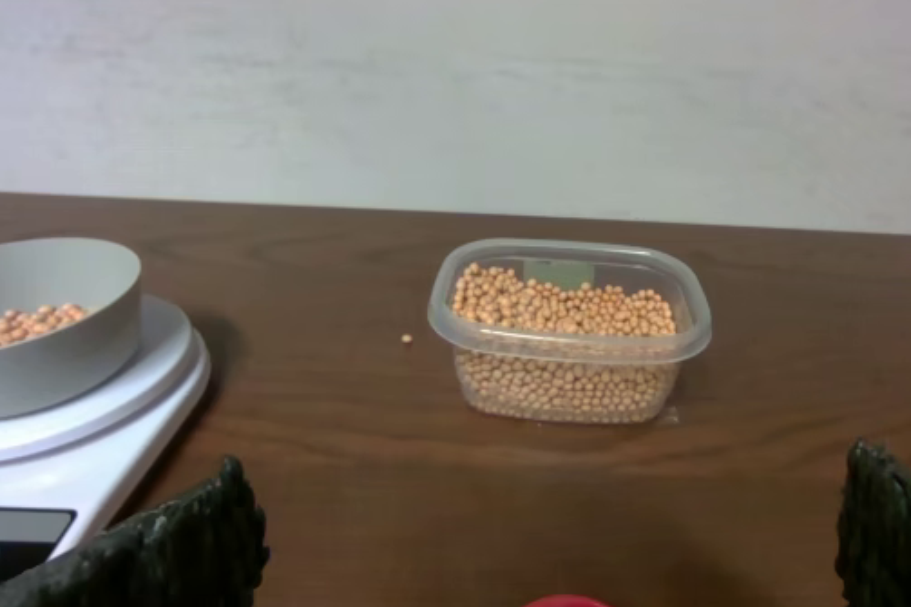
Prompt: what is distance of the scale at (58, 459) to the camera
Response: About 11.0 in.

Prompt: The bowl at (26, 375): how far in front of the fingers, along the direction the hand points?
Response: About 6.0 in.

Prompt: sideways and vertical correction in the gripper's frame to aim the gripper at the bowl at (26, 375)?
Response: Left: 9.1 in, down: 2.6 in.

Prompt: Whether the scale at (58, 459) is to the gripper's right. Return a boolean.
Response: False

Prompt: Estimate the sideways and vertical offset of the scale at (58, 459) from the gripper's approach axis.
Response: Left: 9.1 in, down: 4.3 in.

